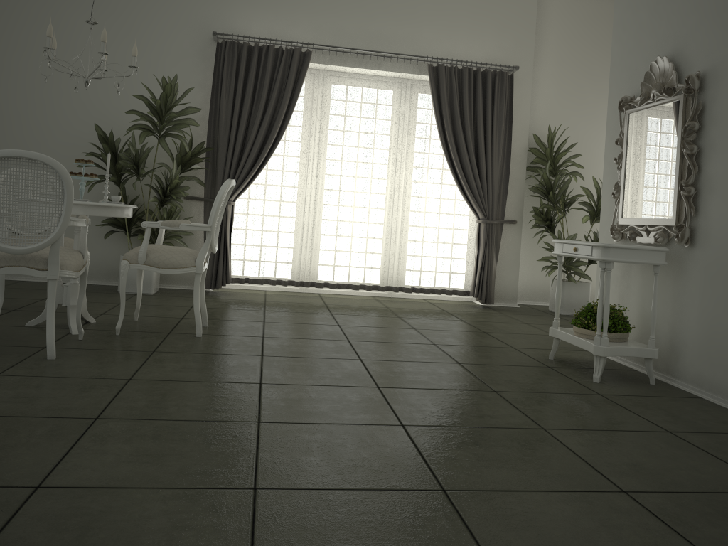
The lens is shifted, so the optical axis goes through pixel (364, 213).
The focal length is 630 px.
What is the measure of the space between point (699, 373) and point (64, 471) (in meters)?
3.21

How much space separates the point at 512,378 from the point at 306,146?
3.85 meters

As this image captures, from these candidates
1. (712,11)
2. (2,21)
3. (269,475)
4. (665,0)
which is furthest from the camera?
(2,21)

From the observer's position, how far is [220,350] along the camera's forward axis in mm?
3759

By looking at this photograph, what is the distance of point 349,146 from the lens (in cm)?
673

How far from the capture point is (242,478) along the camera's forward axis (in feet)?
6.40

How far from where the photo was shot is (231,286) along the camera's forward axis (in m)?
6.86

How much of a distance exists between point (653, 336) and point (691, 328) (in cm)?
21

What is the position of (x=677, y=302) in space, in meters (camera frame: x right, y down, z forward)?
(1.87, 0.53, 3.74)

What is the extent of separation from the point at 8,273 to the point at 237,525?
86.7 inches

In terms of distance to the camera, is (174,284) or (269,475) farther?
(174,284)

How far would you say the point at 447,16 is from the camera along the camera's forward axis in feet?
23.0

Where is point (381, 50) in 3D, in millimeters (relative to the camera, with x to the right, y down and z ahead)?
(191, -1793, 6881)

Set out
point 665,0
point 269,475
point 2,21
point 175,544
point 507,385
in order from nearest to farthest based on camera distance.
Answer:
point 175,544 → point 269,475 → point 507,385 → point 665,0 → point 2,21

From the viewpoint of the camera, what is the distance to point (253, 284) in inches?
272

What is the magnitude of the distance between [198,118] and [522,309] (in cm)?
404

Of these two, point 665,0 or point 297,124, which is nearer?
point 665,0

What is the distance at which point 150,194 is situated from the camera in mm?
6509

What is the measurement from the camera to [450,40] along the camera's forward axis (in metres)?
7.00

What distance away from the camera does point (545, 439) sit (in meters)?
2.54

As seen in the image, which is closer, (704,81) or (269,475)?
(269,475)

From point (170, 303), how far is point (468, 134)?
3.49 metres

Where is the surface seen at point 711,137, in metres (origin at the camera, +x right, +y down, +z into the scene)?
(1.97, -0.43, 3.55)
